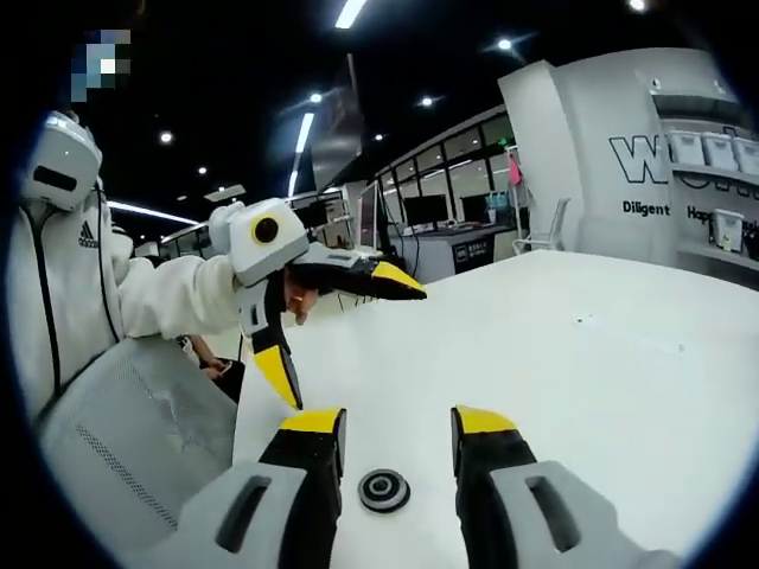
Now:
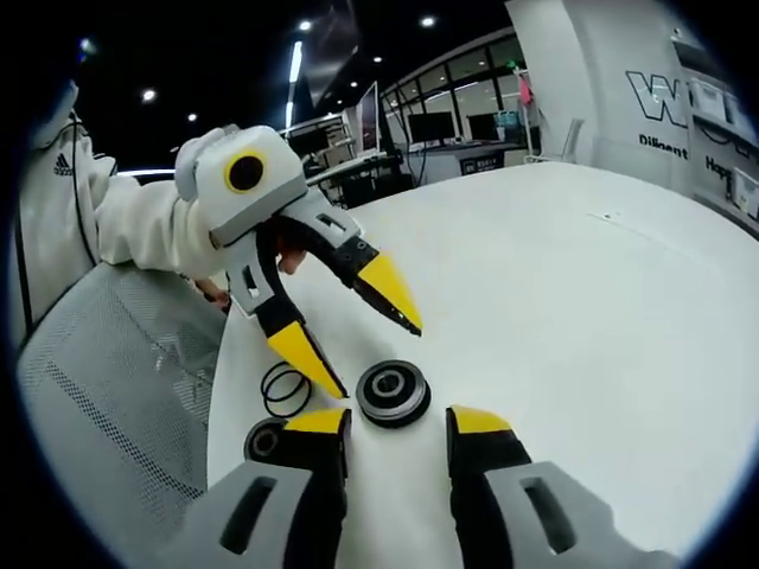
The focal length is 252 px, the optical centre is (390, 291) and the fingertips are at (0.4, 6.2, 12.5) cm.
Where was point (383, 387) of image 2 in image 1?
[376, 487]
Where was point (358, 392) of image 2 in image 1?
[359, 489]
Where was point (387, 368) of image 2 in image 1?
[380, 474]
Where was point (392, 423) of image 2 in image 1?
[383, 510]
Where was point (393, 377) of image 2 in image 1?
[384, 482]
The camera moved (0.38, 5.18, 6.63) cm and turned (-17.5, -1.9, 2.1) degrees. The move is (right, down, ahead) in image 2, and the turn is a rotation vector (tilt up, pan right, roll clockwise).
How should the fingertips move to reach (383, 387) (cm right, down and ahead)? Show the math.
Same point in image 1: (376, 487)
Lens distortion: too large to triangulate
Estimated depth ≈ 13.9 cm
Right of the camera ≈ -0.4 cm
Down from the camera ≈ 5.5 cm
Offset = (right, down, depth) − fingertips = (-0.4, 5.5, 13.9) − (0.4, 6.2, 12.5) = (-0.8, -0.7, 1.4) cm
Between the fingers? maybe
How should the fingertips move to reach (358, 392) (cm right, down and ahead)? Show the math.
Same point in image 1: (359, 489)
Lens distortion: too large to triangulate
Estimated depth ≈ 14.2 cm
Right of the camera ≈ -1.9 cm
Down from the camera ≈ 6.1 cm
Offset = (right, down, depth) − fingertips = (-1.9, 6.1, 14.2) − (0.4, 6.2, 12.5) = (-2.3, -0.1, 1.7) cm
Between the fingers? no
